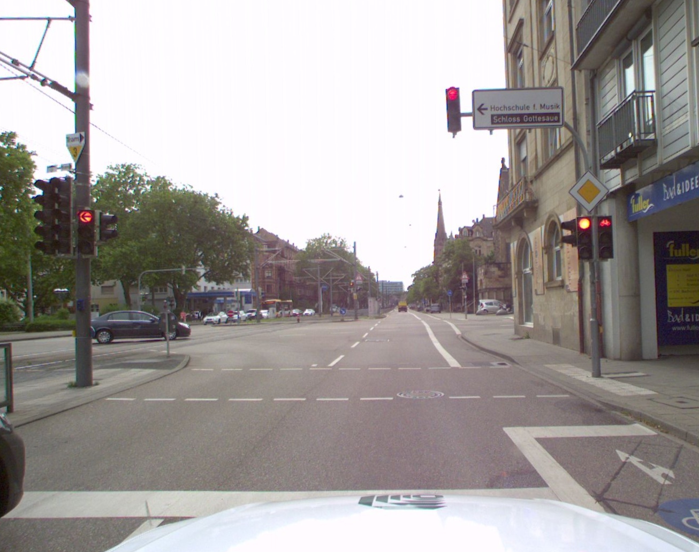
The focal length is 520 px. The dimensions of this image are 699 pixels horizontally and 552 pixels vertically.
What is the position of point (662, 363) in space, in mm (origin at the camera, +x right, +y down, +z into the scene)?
(6739, 1865, 10555)

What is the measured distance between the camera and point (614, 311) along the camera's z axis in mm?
11736

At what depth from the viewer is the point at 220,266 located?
7838cm

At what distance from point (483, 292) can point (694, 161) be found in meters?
67.4

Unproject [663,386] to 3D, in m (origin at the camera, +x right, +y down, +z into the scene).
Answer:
(5.07, 1.77, 7.90)

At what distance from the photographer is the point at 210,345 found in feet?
66.6

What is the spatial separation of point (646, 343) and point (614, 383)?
12.2ft

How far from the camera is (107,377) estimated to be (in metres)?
11.3

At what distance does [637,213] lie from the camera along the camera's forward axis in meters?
11.1

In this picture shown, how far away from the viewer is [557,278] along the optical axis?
15771mm

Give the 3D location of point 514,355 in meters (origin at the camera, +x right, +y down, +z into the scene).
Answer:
(4.36, 2.08, 13.22)

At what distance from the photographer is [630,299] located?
11.5 metres

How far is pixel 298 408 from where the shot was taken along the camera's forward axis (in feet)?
24.4

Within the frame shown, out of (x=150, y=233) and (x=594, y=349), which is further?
(x=150, y=233)

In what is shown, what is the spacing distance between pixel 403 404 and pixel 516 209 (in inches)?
495

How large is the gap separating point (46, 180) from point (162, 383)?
13.4 ft

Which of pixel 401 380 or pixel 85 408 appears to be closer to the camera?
pixel 85 408

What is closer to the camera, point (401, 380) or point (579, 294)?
point (401, 380)

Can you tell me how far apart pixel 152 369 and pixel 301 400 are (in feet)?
18.7

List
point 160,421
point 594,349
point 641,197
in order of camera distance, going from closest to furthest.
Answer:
point 160,421, point 641,197, point 594,349

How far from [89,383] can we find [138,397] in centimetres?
184

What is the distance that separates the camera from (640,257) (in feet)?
38.3

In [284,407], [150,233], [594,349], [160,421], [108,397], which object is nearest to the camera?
[160,421]
